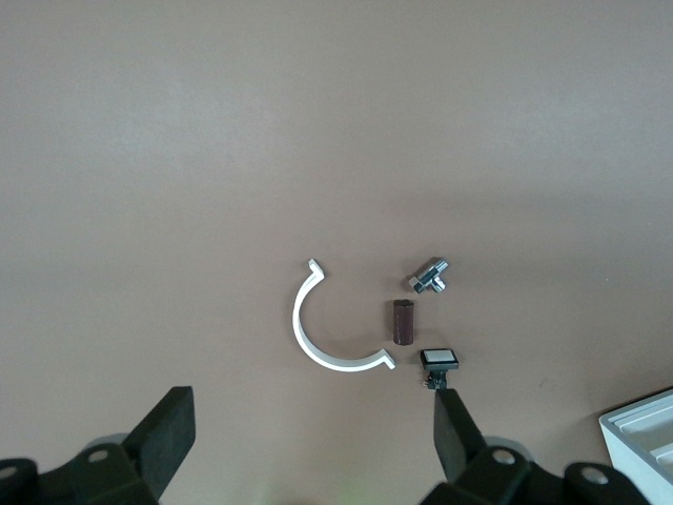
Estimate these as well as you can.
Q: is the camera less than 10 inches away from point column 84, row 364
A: nope
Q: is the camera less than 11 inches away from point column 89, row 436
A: nope
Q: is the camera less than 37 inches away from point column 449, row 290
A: yep
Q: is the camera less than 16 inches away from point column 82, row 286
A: nope
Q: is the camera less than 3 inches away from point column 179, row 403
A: nope
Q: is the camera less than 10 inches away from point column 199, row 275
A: nope
